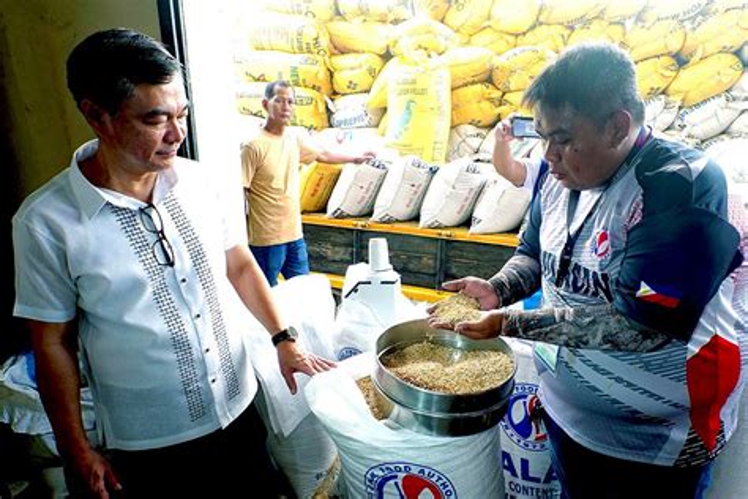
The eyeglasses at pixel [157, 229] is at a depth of 1.22 m.
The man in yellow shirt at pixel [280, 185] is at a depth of 2.83 m.
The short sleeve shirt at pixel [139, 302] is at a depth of 1.19 m.
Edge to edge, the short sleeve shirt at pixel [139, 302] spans 0.60 m.
